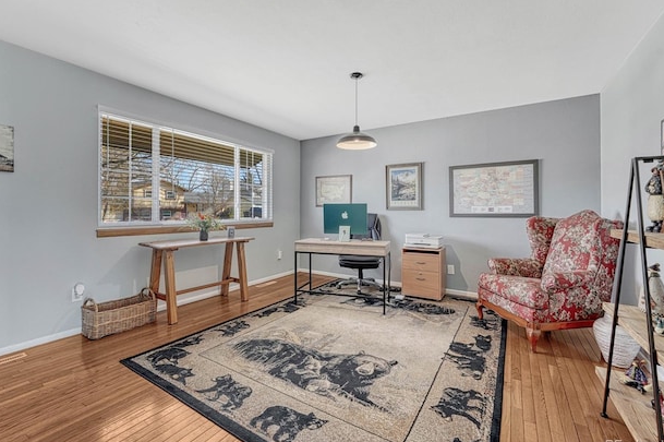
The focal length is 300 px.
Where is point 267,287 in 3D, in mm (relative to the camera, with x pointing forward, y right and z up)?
(4377, -952, -978)

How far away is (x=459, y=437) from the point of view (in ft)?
4.92

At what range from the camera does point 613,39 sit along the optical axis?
7.61 ft

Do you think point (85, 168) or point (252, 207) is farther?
point (252, 207)

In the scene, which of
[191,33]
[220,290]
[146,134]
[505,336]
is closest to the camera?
[191,33]

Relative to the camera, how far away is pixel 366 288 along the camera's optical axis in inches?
173

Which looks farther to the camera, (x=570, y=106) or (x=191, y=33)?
(x=570, y=106)

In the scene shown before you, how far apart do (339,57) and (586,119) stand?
9.56 ft

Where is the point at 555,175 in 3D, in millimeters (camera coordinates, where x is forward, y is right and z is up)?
(3568, 2628, 540)

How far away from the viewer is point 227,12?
1.97 meters

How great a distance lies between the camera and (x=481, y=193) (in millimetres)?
3940

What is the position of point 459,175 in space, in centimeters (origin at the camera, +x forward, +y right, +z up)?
(407, 172, 62)

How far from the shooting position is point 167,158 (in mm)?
3475

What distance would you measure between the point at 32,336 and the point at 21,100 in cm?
196

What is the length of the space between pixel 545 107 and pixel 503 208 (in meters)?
1.27

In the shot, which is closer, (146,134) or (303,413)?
(303,413)

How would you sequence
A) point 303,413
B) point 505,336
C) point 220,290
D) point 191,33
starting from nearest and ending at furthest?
point 303,413 → point 191,33 → point 505,336 → point 220,290

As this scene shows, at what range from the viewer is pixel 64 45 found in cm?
237

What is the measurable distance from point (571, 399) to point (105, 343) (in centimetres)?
347

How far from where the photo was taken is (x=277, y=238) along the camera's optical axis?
505cm

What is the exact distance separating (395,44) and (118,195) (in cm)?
301

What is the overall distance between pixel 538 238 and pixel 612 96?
1.53 metres

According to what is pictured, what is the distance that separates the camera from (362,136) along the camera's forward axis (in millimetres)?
3078
